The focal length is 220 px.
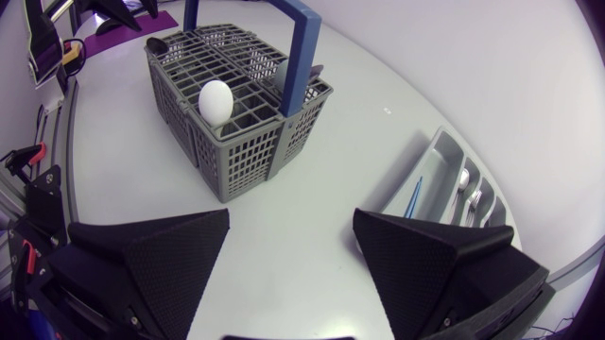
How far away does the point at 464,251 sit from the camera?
3.5 cm

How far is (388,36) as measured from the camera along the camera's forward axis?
1.976 ft

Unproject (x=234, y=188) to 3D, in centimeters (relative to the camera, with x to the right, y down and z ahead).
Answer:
(-6.5, 3.2, 23.0)

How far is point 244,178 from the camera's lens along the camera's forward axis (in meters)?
0.225

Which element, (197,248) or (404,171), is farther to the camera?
(404,171)

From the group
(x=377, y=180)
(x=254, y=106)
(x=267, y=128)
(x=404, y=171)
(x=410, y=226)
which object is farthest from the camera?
(x=404, y=171)

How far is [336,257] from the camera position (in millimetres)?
240

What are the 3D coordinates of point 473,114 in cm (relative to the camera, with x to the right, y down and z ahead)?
(56.2, -14.0, 49.0)

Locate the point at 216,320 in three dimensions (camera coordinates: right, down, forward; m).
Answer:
(-0.079, 0.166, 0.165)

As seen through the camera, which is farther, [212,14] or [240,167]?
[212,14]

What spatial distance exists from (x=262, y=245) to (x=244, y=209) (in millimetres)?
49

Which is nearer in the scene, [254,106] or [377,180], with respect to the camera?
[254,106]

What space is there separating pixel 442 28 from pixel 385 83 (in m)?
0.283

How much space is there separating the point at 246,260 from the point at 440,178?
1.323 ft

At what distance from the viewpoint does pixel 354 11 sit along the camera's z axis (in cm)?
64.7

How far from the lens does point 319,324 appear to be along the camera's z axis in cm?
18.6

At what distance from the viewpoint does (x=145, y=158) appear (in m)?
0.248

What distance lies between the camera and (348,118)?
404mm

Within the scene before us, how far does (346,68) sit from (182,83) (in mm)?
466

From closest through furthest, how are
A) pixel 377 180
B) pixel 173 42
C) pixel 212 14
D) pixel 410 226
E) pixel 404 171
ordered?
1. pixel 410 226
2. pixel 173 42
3. pixel 377 180
4. pixel 404 171
5. pixel 212 14

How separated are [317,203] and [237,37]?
25.4cm

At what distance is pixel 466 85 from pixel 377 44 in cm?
34.4

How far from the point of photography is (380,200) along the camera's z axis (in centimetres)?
30.7
